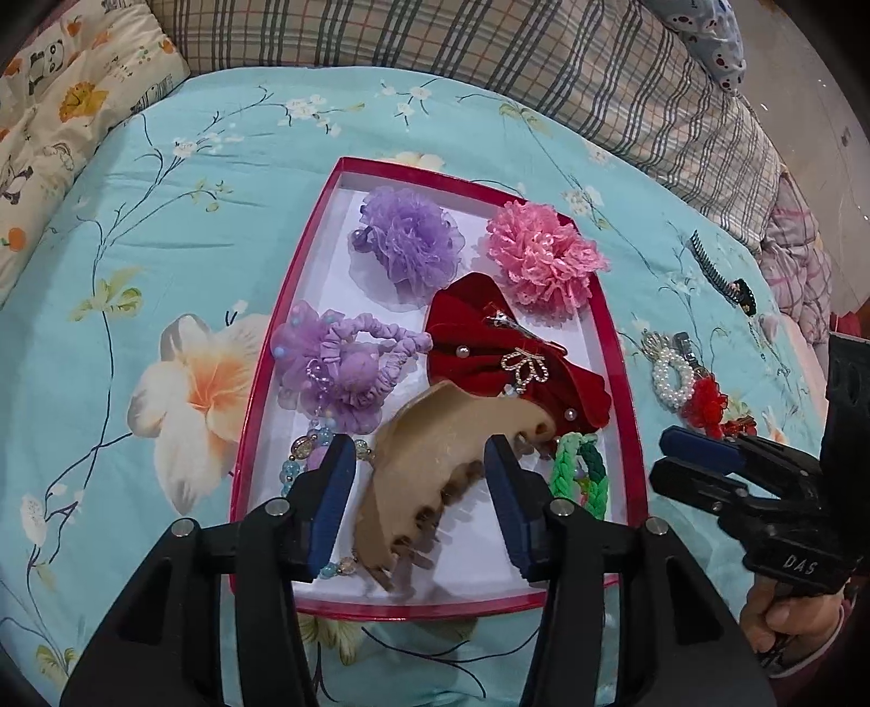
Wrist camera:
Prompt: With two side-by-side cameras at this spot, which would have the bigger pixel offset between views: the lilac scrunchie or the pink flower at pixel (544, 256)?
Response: The lilac scrunchie.

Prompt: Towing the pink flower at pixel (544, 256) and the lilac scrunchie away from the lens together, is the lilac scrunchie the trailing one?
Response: Yes.

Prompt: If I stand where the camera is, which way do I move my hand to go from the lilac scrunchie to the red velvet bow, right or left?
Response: Right.

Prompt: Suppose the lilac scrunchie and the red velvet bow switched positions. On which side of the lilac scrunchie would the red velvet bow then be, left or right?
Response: Left.

